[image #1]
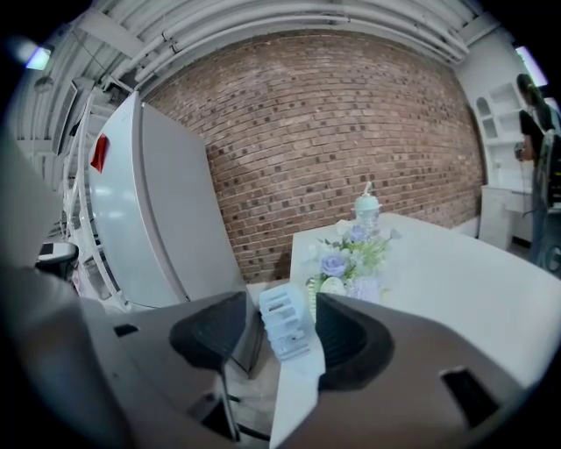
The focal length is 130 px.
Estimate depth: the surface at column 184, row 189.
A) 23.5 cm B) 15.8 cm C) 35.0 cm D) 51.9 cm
D
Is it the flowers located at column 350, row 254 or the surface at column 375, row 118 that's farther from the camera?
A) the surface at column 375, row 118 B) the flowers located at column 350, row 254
A
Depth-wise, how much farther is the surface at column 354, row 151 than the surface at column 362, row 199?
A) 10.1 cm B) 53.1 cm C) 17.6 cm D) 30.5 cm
D
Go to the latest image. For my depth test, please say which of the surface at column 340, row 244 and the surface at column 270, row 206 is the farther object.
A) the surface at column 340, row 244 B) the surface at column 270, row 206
B
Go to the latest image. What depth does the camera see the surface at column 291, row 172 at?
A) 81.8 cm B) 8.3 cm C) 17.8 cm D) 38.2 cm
A
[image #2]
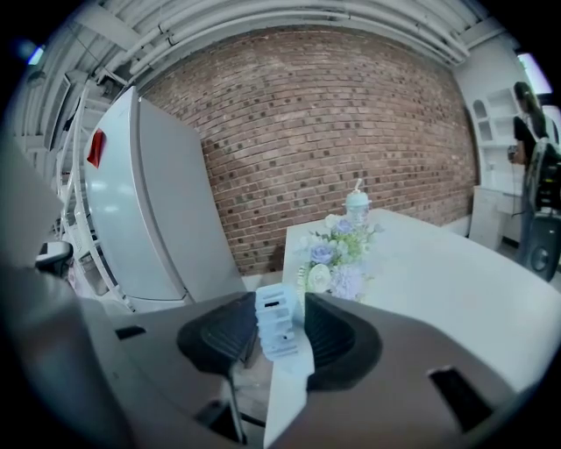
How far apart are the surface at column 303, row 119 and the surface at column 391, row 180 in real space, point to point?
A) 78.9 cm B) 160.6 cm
A
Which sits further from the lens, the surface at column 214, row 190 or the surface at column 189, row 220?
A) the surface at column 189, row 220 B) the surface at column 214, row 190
B
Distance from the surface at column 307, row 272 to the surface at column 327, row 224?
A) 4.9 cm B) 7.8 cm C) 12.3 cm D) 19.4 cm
C
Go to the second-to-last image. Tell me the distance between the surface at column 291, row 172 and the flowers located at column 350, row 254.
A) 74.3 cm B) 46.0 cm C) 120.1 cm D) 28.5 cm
A
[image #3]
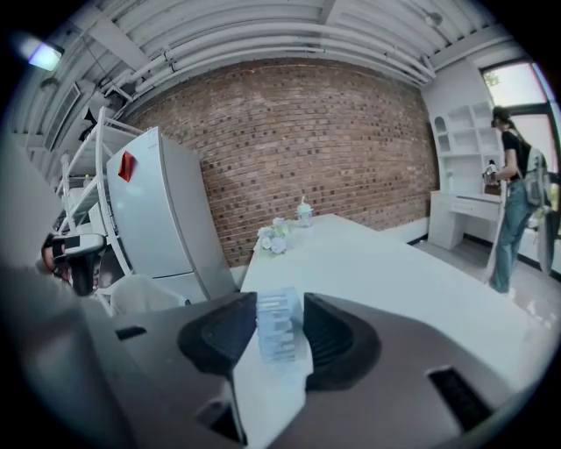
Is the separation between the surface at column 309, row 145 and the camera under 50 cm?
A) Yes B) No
B
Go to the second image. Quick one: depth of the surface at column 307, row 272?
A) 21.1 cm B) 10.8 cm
A
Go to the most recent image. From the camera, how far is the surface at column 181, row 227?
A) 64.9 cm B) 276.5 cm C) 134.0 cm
A
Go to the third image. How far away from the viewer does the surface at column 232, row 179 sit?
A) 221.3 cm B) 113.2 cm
B
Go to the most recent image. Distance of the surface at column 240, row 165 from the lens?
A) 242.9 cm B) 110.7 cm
B
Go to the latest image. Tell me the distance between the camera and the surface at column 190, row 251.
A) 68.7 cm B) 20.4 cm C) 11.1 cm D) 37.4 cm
A
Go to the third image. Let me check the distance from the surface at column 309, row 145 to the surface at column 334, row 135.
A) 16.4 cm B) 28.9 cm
B
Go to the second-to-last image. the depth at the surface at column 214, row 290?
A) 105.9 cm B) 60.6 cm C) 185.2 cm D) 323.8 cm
B
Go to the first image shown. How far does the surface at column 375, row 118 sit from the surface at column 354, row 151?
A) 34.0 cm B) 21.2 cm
A
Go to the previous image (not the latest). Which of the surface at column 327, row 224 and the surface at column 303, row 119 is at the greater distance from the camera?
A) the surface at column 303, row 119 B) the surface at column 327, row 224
A
